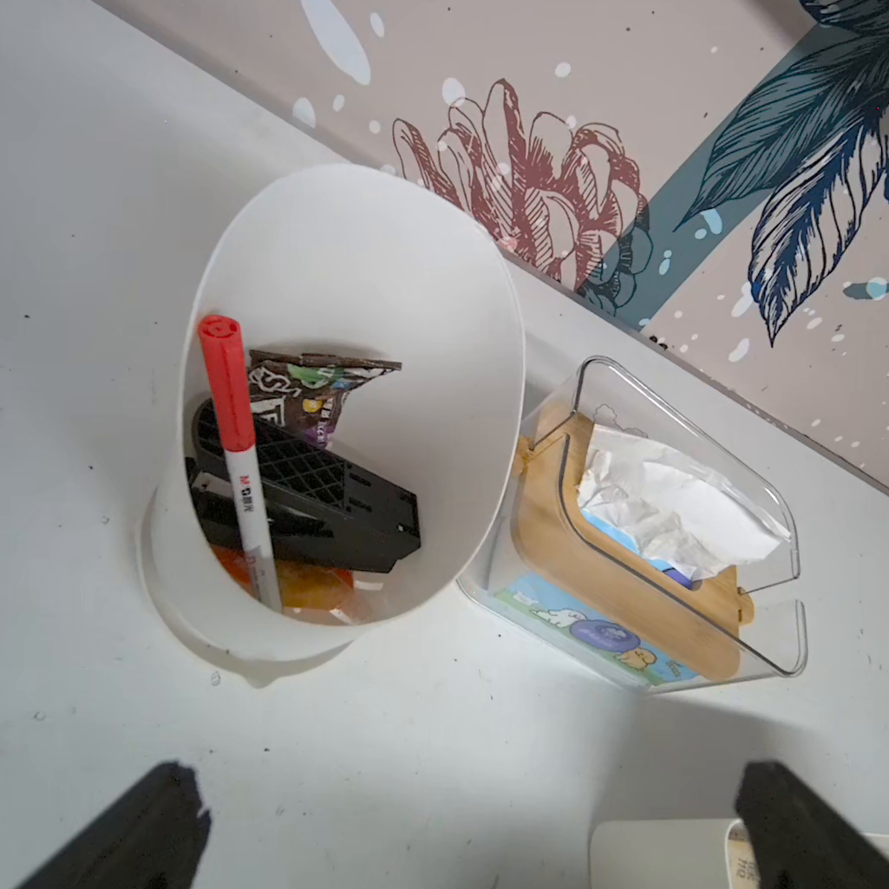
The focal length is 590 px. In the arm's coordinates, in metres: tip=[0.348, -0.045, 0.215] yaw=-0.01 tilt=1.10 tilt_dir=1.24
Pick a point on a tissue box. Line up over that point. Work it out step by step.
Tissue box: pixel (556, 573)
Spot straight below the gripper: (211, 813)
Error right in the image ≈ 0.133 m
Error up in the image ≈ 0.101 m
Image right, in the arm's axes = (cos(yaw), sin(yaw)) = (cos(-0.01), sin(-0.01)) = (1.000, -0.010)
Image up, in the arm's axes = (-sin(yaw), cos(yaw)) = (0.010, 1.000)
Move = error right × image right + error up × image up = 0.133 × (1.000, -0.010) + 0.101 × (0.010, 1.000) = (0.134, 0.100) m
New position = tip + move = (0.348, -0.045) + (0.134, 0.100) = (0.482, 0.055) m
Distance to move = √(0.134² + 0.100²) = 0.167 m
Lined up to begin with (within 0.02 m)? 0.167 ≥ 0.02, so no
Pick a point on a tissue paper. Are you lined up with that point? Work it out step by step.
Tissue paper: pixel (649, 491)
Spot straight below the gripper: (211, 813)
Error right in the image ≈ 0.179 m
Error up in the image ≈ 0.146 m
Image right, in the arm's axes = (cos(yaw), sin(yaw)) = (cos(-0.01), sin(-0.01)) = (1.000, -0.010)
Image up, in the arm's axes = (-sin(yaw), cos(yaw)) = (0.010, 1.000)
Move = error right × image right + error up × image up = 0.179 × (1.000, -0.010) + 0.146 × (0.010, 1.000) = (0.180, 0.144) m
New position = tip + move = (0.348, -0.045) + (0.180, 0.144) = (0.528, 0.099) m
Distance to move = √(0.180² + 0.144²) = 0.231 m
Lined up (within 0.02 m)? 0.231 ≥ 0.02, so no
